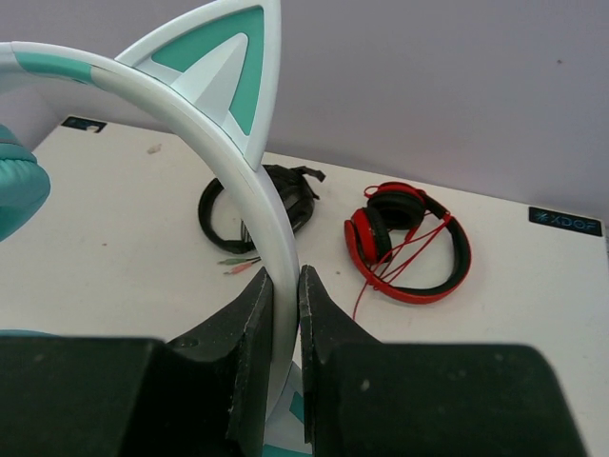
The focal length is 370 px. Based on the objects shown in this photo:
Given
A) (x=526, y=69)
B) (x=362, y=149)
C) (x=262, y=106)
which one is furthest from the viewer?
(x=362, y=149)

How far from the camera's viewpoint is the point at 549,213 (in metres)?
0.61

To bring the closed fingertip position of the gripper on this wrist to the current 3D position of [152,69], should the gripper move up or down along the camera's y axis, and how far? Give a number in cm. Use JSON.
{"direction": "up", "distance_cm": 6.7}

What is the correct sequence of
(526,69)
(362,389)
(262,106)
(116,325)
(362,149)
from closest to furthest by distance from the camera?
(362,389)
(262,106)
(526,69)
(116,325)
(362,149)

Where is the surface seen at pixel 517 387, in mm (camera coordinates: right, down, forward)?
(18, 13, 32)

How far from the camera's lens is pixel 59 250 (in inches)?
25.38

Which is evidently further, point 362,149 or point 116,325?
point 362,149

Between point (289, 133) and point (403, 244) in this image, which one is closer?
point (403, 244)

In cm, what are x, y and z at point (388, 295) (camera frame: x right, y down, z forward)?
(12.0, 8.8, 53.2)

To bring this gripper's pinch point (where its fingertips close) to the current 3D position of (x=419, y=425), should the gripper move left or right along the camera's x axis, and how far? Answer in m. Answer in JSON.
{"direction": "right", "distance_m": 0.016}

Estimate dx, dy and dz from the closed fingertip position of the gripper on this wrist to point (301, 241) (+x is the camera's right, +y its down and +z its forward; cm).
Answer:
(0.0, -0.5, 47.0)

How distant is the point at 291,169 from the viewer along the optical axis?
0.62 m

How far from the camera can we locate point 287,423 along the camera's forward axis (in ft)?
0.44

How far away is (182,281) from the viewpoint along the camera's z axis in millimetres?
594

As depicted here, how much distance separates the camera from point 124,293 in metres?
0.59

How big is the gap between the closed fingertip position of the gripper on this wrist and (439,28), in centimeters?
44.2

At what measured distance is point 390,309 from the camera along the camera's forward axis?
54.3 cm

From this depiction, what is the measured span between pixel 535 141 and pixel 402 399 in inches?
24.37

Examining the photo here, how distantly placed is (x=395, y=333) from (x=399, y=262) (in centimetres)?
11.2

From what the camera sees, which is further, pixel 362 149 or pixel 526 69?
pixel 362 149

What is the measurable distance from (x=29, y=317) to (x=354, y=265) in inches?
20.31

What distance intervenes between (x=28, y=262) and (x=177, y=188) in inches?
11.09

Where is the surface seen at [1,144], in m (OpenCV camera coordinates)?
(-0.106, -0.031, 0.129)

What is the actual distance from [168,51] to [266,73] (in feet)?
0.10

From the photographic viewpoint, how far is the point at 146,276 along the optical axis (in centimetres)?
60.4

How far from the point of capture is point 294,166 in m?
0.71

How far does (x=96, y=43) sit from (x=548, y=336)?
86.6cm
